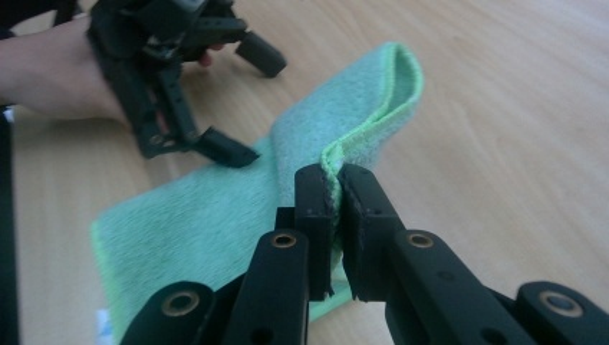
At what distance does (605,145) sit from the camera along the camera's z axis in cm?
21.3

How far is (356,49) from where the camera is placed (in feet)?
0.945

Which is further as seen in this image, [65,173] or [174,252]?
[65,173]

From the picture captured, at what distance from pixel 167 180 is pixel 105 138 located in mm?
79

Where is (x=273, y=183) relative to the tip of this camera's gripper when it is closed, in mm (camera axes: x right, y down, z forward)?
(-30, 1, 101)

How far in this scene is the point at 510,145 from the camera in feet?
0.721

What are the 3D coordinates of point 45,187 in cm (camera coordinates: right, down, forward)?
(-20.2, 1.2, 24.2)

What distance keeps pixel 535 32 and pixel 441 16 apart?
0.081 m

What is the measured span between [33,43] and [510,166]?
1.106ft

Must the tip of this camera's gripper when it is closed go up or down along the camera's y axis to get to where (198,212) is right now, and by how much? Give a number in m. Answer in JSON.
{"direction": "down", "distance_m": 0.020}

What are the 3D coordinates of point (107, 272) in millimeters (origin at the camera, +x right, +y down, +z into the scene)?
(-123, 63, 193)

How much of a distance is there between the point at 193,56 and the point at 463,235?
0.239 metres

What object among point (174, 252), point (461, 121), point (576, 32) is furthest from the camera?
point (576, 32)

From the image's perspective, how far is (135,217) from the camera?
0.675 ft

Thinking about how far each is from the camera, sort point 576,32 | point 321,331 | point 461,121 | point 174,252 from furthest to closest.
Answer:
point 576,32, point 461,121, point 174,252, point 321,331

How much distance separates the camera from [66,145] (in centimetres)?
26.3

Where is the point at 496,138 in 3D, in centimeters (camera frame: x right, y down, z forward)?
(13.9, -2.4, 22.4)

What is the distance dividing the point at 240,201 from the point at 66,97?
14.4cm

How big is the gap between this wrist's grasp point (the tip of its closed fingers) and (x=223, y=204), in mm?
118

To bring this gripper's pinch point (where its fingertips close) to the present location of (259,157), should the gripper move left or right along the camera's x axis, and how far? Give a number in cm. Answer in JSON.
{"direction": "left", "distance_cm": 4.1}

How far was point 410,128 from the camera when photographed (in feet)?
0.773

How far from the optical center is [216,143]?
202mm

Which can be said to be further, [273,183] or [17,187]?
[17,187]

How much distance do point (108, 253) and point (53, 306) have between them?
0.045 metres

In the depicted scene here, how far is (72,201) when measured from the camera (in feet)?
0.763

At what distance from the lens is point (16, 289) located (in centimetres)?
20.2

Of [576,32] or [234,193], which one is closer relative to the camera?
[234,193]
